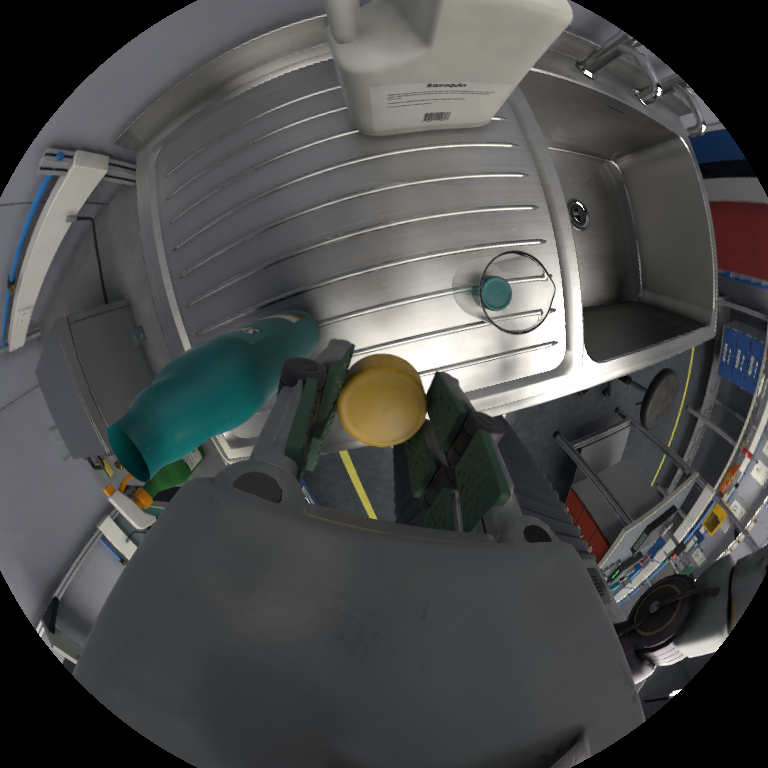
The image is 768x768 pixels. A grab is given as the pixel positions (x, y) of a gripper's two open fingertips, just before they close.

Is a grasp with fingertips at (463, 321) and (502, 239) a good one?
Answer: Yes

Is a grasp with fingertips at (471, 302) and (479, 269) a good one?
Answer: No

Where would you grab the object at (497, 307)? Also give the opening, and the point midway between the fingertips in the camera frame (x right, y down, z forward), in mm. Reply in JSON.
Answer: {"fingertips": [[478, 326], [483, 249]], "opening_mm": 90, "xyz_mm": [110, -108, 262]}

